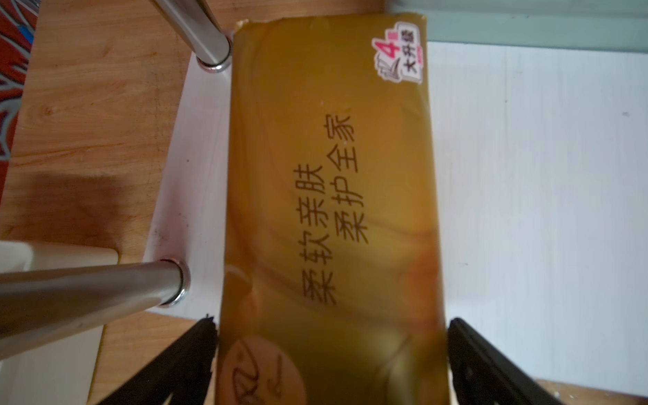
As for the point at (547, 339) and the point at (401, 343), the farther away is the point at (547, 339).
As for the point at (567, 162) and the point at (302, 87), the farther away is the point at (567, 162).
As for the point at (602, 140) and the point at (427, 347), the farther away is the point at (602, 140).
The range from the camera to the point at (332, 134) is 3 inches.
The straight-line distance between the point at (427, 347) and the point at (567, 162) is 6 inches.
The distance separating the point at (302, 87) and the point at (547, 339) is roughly 7 inches.
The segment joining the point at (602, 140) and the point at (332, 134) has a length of 7 inches.
